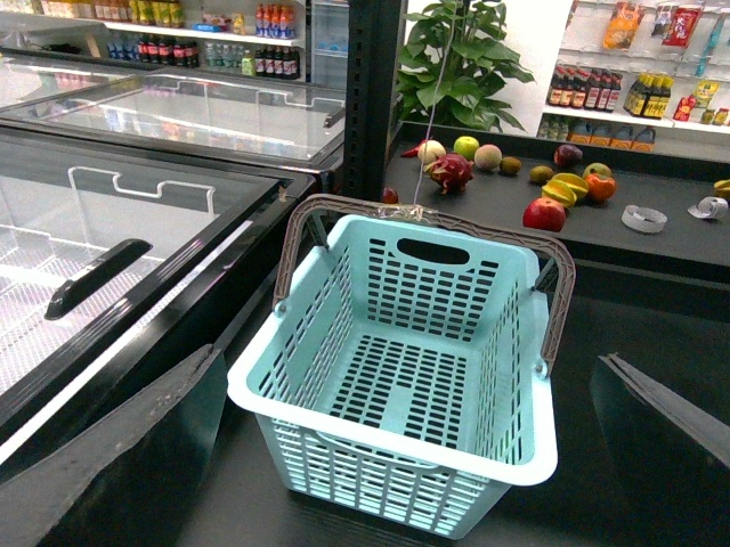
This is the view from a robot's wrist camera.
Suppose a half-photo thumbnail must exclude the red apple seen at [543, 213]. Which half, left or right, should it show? Left
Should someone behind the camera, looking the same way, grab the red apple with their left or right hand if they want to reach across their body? Left
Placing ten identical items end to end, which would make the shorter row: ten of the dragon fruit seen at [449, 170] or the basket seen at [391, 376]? The dragon fruit
